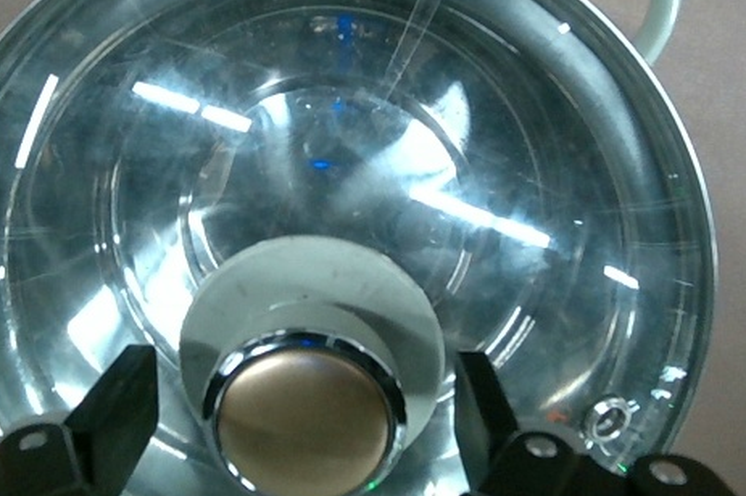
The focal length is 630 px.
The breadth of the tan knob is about four centimetres.
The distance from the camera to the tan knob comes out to thirteen centimetres.
